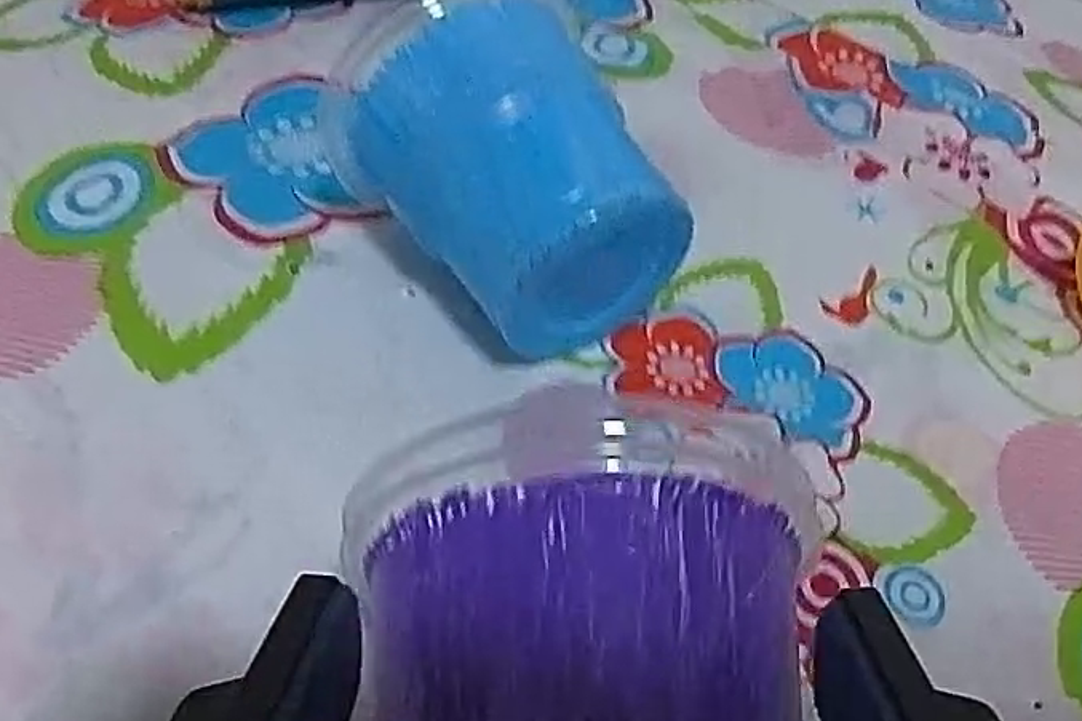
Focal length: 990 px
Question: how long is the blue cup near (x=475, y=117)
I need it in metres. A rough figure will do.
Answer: Approx. 0.10 meters.

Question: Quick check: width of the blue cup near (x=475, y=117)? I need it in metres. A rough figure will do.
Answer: Approx. 0.06 meters.

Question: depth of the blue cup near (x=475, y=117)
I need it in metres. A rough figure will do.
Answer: Approx. 0.22 meters.

